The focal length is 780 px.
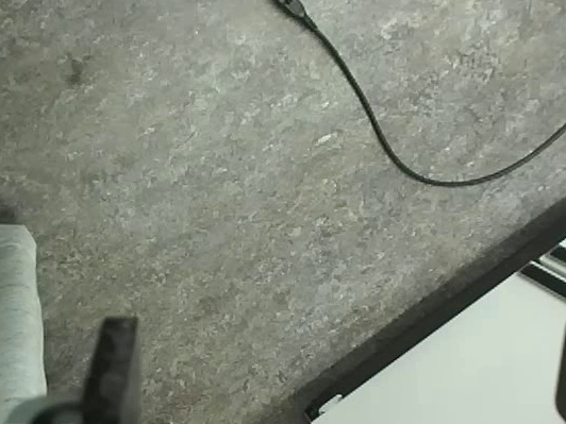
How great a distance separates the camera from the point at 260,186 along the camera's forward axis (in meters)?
1.210

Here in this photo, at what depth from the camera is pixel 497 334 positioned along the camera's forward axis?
1.300 metres

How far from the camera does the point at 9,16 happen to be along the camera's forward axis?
1018 mm

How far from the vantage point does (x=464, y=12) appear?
1216mm

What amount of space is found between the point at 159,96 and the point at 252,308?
385mm

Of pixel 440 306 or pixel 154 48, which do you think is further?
pixel 440 306

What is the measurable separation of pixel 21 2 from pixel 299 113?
1.407 feet

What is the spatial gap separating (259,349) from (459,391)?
323 millimetres

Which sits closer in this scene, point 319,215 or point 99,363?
point 99,363

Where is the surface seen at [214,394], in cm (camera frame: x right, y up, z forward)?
(-11.7, -31.1, 131.0)

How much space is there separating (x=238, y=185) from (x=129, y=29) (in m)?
0.285

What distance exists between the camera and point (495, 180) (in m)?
1.340

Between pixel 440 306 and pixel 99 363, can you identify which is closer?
pixel 99 363

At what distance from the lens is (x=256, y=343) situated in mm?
1299

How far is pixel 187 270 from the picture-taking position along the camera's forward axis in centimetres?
121.8

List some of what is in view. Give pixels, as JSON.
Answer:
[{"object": "cable", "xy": [362, 95]}]

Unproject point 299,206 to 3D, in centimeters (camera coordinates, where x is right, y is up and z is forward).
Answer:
(2.4, 0.8, 124.1)

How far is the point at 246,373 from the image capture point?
131.5cm
